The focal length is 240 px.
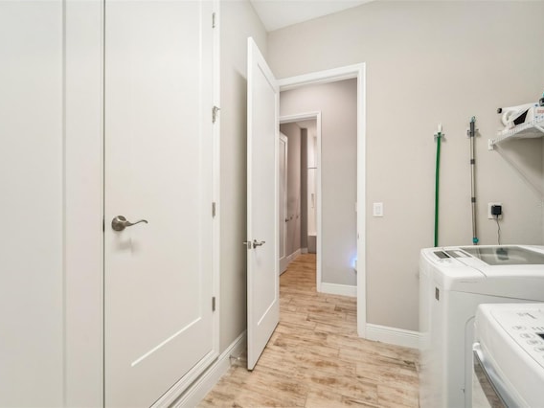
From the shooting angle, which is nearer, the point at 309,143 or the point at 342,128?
the point at 342,128

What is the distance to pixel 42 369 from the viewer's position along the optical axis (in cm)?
70

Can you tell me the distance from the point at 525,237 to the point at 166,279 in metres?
2.37

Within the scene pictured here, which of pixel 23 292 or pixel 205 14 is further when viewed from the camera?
pixel 205 14

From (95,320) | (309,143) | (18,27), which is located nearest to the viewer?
(18,27)

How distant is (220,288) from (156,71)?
1320mm

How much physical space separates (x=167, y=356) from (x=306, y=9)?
9.24ft

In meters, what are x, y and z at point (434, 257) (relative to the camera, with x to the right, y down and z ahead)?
(0.84, 0.28, 1.25)

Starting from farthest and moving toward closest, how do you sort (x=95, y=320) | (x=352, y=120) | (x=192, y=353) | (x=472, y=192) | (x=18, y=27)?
(x=352, y=120) > (x=472, y=192) > (x=192, y=353) > (x=95, y=320) > (x=18, y=27)

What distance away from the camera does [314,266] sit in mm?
4306

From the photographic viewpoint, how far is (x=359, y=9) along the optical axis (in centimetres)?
209

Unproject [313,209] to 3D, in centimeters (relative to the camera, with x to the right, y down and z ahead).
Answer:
(94, 12, 538)

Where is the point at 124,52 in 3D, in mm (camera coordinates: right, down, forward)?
(-599, -613, 935)

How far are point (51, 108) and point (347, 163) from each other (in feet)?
9.65

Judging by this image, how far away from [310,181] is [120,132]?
4.65 meters

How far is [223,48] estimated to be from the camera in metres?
1.62

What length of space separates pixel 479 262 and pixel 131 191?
1.58 meters

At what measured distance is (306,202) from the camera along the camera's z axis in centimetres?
533

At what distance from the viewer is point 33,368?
2.22ft

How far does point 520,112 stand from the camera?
1.49 m

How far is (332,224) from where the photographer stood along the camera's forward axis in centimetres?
318

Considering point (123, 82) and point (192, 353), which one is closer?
point (123, 82)

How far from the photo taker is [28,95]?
0.66 m
